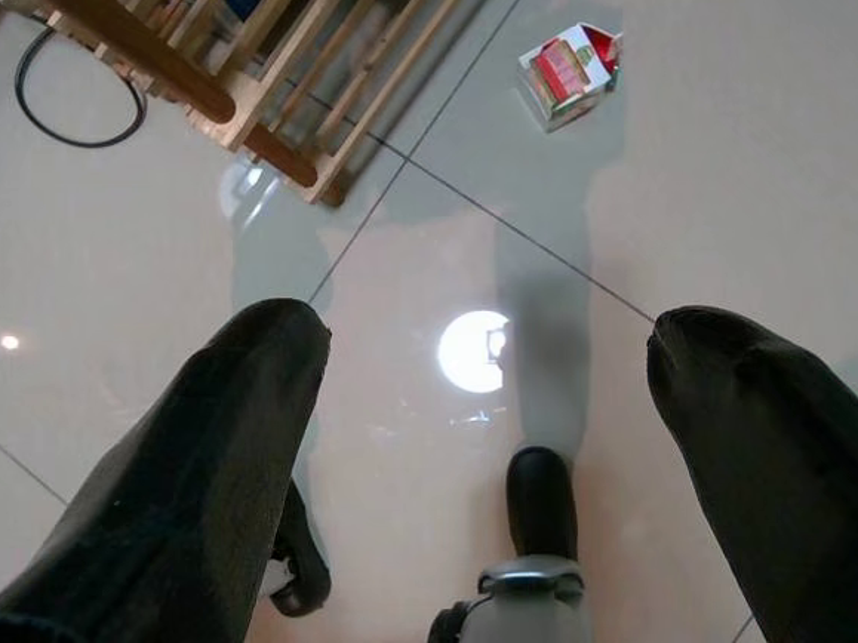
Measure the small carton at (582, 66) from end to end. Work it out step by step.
True span ≈ 11.6 cm
Edges: (526, 101), (622, 42)
Span in pixels = sqrt((622 - 526)^2 + (101 - 42)^2) = 113 px
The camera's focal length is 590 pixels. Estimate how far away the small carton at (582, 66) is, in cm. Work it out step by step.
Distance from the camera = focal length * true span / span in pixels = 590 * 11.6 / 113 = 60.6 cm
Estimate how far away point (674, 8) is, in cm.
67.2
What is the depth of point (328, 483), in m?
0.68
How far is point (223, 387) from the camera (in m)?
0.07
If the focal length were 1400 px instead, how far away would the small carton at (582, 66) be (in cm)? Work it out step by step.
Distance from the camera = focal length * true span / span in pixels = 1400 * 11.6 / 113 = 143.7 cm
